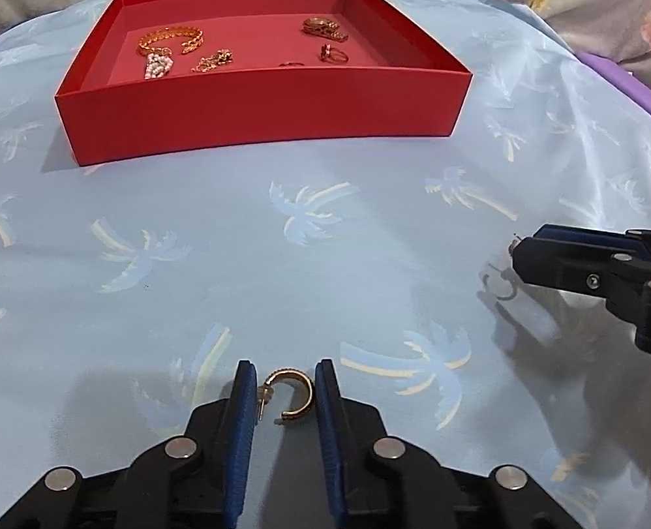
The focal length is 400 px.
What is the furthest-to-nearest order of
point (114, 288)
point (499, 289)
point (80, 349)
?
point (499, 289) > point (114, 288) > point (80, 349)

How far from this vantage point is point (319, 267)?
0.543 ft

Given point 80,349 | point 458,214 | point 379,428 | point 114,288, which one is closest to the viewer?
point 379,428

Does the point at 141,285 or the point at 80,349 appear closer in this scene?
the point at 80,349

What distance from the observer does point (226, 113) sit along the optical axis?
20.0 cm

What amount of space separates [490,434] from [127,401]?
125mm

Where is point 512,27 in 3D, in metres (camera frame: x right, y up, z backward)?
(0.254, 0.308, -0.420)

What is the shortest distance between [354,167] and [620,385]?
0.177m

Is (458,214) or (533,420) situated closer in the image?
(533,420)

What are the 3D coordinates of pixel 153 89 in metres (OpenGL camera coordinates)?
(-0.084, 0.089, -0.175)

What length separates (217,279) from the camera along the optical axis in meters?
0.155

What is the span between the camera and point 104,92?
0.166m

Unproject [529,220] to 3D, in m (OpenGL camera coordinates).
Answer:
(0.117, 0.025, -0.207)

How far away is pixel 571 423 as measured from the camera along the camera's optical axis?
0.422 ft

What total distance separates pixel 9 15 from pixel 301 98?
1.564 feet

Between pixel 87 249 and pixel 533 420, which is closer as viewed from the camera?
pixel 533 420

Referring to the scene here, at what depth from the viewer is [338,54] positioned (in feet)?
1.022

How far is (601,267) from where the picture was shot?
11.4cm

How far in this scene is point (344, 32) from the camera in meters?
0.347

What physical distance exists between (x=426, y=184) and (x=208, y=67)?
0.631 feet

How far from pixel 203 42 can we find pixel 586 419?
382mm

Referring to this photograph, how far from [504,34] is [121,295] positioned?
0.495m

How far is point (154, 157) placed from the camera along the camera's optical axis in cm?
20.5
